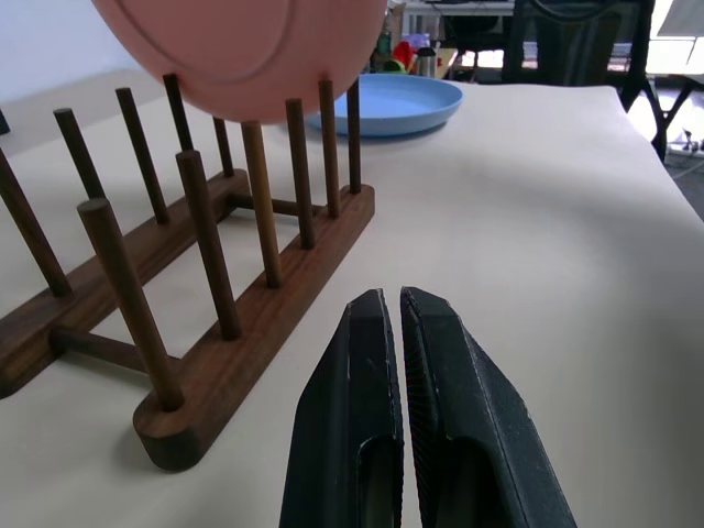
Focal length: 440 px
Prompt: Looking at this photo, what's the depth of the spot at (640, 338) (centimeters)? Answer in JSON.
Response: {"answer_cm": 20.9}

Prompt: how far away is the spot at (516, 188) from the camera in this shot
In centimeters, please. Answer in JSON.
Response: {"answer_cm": 34.7}

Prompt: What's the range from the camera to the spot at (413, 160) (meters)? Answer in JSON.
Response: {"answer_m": 0.399}

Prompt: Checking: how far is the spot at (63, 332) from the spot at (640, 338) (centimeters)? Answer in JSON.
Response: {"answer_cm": 27.7}

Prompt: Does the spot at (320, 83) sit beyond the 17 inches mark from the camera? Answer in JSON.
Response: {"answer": false}

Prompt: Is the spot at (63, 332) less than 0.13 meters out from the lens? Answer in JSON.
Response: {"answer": false}

